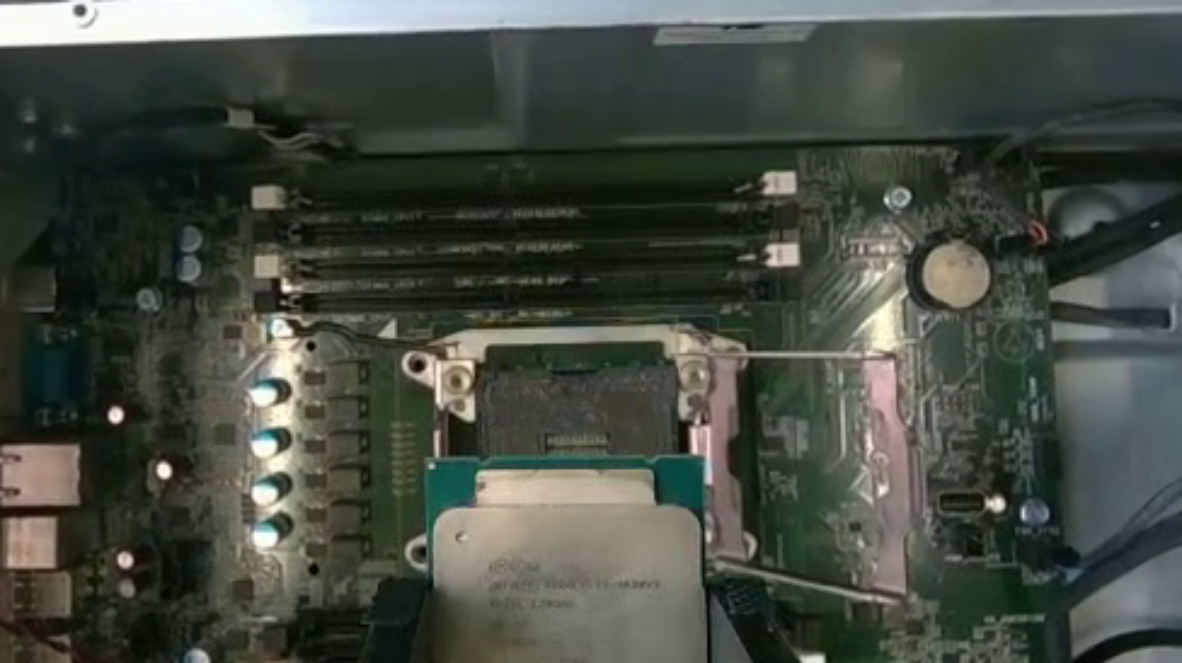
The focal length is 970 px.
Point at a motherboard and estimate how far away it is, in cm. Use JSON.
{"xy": [274, 339], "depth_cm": 29.0}
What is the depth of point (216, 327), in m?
0.291
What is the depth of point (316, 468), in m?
0.287
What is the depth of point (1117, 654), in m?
0.290
